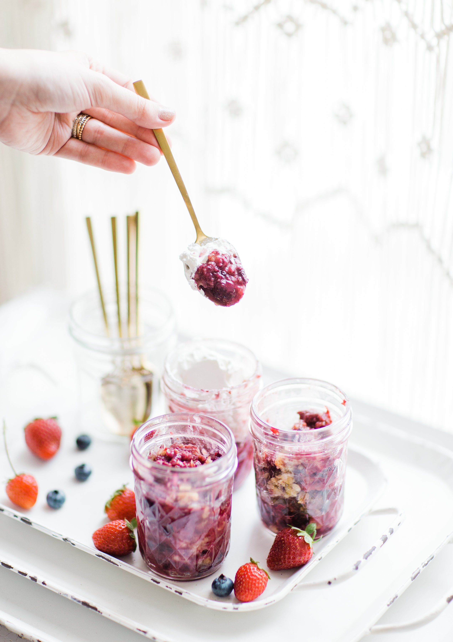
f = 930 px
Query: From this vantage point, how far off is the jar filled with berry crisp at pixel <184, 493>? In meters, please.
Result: 0.581 meters
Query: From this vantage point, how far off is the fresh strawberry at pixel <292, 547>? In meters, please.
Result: 0.604 meters
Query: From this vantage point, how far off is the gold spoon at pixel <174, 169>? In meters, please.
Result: 0.648 meters
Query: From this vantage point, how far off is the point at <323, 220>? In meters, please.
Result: 0.796 meters
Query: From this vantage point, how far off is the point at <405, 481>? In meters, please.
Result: 0.705 meters
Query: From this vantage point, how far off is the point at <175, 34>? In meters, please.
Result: 0.792 meters
